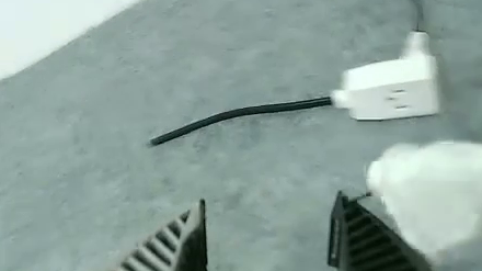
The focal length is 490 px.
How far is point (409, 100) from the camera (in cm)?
28.0
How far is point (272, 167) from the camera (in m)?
0.30
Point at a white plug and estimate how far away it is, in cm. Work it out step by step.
Pixel: (398, 88)
Opposite edges: (342, 81), (436, 72)
Size in the image = sqrt((436 - 342)^2 + (81 - 72)^2) = 94 px
Real size: about 5.2 cm
Distance = focal length * real size / size in the image = 490 * 5.2 / 94 = 27.1 cm
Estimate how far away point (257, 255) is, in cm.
26.5
